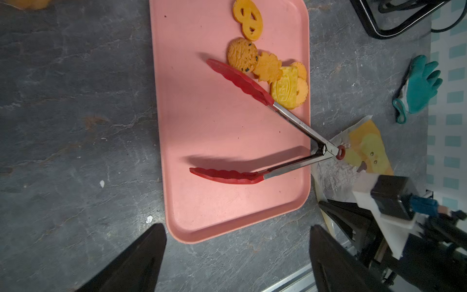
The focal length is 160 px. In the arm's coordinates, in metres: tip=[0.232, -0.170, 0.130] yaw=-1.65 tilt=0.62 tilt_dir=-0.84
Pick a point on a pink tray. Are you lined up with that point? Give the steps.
Pink tray: at (202, 202)
Where the gripper would land if it went straight down: (193, 182)
Error right in the picture ≈ 0.011 m
Error up in the picture ≈ -0.024 m
Picture right, in the arm's axes = (cos(yaw), sin(yaw)) = (cos(-1.65), sin(-1.65)) = (-0.079, -0.997)
Picture up, in the arm's axes = (-sin(yaw), cos(yaw)) = (0.997, -0.079)
Move = error right × picture right + error up × picture up = 0.011 × (-0.079, -0.997) + (-0.024) × (0.997, -0.079) = (-0.025, -0.009) m
Target = tip + move = (0.232, -0.170) + (-0.025, -0.009) = (0.207, -0.179) m
Length of the move = √((-0.025)² + (-0.009)²) = 0.027 m
Lined up (within 0.02 m)? 0.027 ≥ 0.02, so no
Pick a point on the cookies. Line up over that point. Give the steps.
Cookies: at (243, 54)
Where the gripper would land if it went straight down: (193, 182)
Error right in the picture ≈ 0.060 m
Error up in the picture ≈ 0.148 m
Picture right, in the arm's axes = (cos(yaw), sin(yaw)) = (cos(-1.65), sin(-1.65)) = (-0.079, -0.997)
Picture up, in the arm's axes = (-sin(yaw), cos(yaw)) = (0.997, -0.079)
Move = error right × picture right + error up × picture up = 0.060 × (-0.079, -0.997) + 0.148 × (0.997, -0.079) = (0.143, -0.072) m
Target = tip + move = (0.232, -0.170) + (0.143, -0.072) = (0.375, -0.242) m
Length of the move = √(0.143² + (-0.072)²) = 0.160 m
Lined up before the move (within 0.02 m)? 0.160 ≥ 0.02, so no
